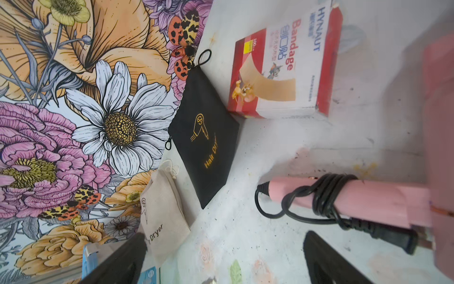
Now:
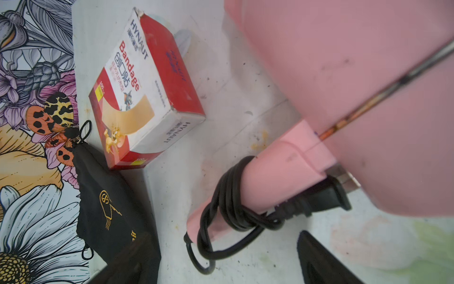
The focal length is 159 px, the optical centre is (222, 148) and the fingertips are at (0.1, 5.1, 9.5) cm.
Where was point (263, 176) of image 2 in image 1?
[362, 197]
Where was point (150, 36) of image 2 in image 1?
[330, 31]
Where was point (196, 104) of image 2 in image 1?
[327, 105]
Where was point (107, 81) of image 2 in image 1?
[262, 43]
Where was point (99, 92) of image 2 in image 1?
[248, 46]
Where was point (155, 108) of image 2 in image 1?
[298, 96]
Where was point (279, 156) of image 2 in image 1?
[388, 196]
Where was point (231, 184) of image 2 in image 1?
[334, 186]
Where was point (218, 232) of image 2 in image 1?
[294, 203]
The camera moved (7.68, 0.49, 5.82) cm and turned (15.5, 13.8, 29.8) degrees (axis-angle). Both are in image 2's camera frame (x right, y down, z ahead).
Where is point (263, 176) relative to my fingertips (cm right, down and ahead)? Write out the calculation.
In image 1: (362, 197)
Lens distortion: small
Without the rotation = (362, 197) rotated by (-15.5, -13.8, -29.8) degrees = (326, 172)
Shift in x = 326 - 263 = 63 px
Pixels from centre = 326 - 222 = 104 px
Depth = (focal length * move right - pixels from centre * move ahead) / shift = (159 * 7.68 - 104 * 5.82) / 63 = (1221.12 - 605.28) / 63 = 615.84 / 63 = 9.8 cm
Right of the camera = (x - centre x) * depth / focal length = (263 - 222) * 9.8 / 159 = 2.5 cm
Down from the camera = (y - centre y) * depth / focal length = (176 - 148) * 9.8 / 159 = 1.7 cm
Offset = (right, down, depth) - fingertips = (2.5, 1.7, 9.8) - (0.1, 5.1, 9.5) = (2.4, -3.4, 0.3) cm
If I closed now, would that point be between the fingertips? no
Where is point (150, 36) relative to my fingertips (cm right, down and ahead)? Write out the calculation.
In image 1: (330, 31)
Lens distortion: small
Without the rotation = (330, 31) rotated by (-15.5, -13.8, -29.8) degrees = (226, 72)
Shift in x = 226 - 150 = 76 px
Pixels from centre = 226 - 222 = 4 px
Depth = (focal length * move right - pixels from centre * move ahead) / shift = (159 * 7.68 - 4 * 5.82) / 76 = (1221.12 - 23.28) / 76 = 1197.84 / 76 = 15.8 cm
Right of the camera: about -7.2 cm
Down from the camera: about -10.4 cm
Offset = (right, down, depth) - fingertips = (-7.2, -10.4, 15.8) - (0.1, 5.1, 9.5) = (-7.3, -15.5, 6.3) cm
If I closed now, would that point be between the fingertips? no
